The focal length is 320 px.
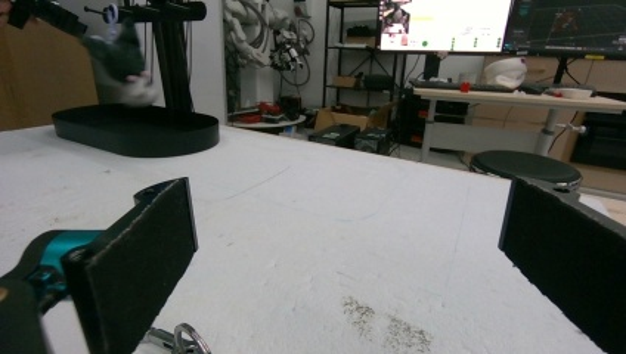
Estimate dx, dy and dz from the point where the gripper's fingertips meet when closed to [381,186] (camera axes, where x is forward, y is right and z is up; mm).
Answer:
(236, 65, -5)

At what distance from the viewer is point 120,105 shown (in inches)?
23.71

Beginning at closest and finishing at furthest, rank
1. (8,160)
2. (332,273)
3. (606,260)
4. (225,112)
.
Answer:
1. (606,260)
2. (332,273)
3. (8,160)
4. (225,112)

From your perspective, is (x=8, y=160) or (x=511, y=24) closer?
(x=8, y=160)

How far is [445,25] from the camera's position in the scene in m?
1.527

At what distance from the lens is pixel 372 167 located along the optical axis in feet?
1.328

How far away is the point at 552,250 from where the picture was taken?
0.234 feet

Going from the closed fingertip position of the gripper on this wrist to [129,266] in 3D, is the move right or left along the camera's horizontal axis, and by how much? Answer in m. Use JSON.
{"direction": "left", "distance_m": 0.044}

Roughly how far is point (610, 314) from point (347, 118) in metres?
2.627

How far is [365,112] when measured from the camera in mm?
2783

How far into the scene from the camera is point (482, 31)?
1486 millimetres

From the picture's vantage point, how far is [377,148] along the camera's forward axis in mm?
1773

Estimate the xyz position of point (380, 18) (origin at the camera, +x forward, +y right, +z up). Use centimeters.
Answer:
(161.1, 33.8, 79.7)

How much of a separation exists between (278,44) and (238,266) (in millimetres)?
3178

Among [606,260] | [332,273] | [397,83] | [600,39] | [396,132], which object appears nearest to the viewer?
[606,260]

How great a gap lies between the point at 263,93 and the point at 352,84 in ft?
2.868

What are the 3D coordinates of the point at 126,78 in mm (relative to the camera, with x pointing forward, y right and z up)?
(504, -296, 154)

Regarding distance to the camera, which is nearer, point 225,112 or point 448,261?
point 448,261

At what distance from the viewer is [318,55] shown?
3.368 m

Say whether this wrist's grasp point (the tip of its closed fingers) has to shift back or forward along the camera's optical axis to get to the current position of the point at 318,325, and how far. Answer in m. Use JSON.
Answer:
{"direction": "forward", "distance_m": 0.057}

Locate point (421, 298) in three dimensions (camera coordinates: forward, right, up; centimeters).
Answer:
(19.1, 6.5, -7.3)

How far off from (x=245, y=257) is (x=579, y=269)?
19.1cm

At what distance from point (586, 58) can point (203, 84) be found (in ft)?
7.382

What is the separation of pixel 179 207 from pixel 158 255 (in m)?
0.015

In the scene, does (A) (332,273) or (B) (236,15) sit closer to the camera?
(A) (332,273)

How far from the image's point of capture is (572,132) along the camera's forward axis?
79.48 inches

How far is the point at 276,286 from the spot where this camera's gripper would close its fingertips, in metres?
0.109
